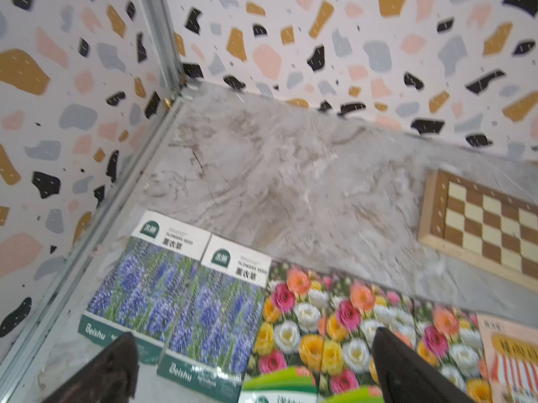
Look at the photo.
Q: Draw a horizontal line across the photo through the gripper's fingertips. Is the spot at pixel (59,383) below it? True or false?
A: true
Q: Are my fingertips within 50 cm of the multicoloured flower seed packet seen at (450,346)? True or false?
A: true
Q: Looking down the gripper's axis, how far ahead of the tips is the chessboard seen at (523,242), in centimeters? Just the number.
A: 21.5
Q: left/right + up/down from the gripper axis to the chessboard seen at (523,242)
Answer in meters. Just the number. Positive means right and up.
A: +0.378, -0.102
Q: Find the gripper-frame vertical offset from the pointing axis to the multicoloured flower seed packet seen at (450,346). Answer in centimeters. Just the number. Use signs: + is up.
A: -19.1
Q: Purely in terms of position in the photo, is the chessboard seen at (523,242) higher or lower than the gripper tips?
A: higher
